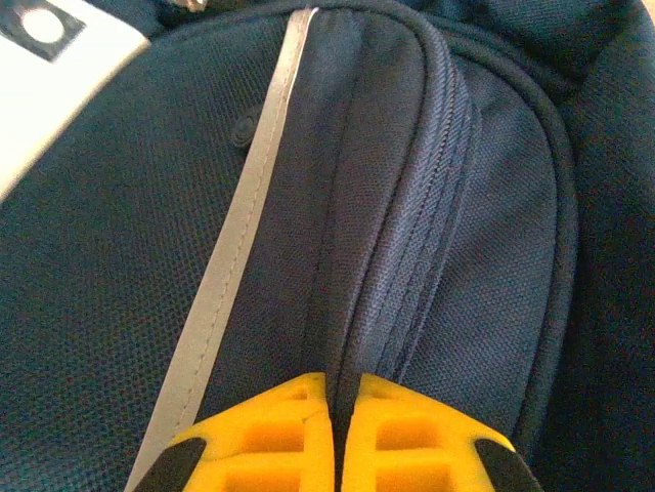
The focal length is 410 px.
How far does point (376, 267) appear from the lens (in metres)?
0.08

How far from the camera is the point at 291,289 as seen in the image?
0.11m

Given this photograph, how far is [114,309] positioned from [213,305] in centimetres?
3.2

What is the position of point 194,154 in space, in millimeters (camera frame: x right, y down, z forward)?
(-45, -32, 139)

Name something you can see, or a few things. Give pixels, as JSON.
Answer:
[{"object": "student bag", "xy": [461, 256]}]

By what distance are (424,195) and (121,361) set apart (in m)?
0.09

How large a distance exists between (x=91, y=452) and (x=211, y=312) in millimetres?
46

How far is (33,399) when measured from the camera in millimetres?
110

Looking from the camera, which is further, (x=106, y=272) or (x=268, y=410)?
(x=106, y=272)

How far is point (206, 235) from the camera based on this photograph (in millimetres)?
126

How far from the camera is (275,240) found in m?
0.12

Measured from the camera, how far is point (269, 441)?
2.82 inches

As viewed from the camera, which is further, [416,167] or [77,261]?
[77,261]

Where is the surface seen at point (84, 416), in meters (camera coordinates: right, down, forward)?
(-0.064, 0.045, 0.107)

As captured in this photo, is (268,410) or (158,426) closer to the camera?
(268,410)

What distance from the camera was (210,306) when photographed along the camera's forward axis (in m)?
0.12

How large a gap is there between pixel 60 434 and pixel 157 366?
28 millimetres

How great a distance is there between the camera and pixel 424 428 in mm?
69
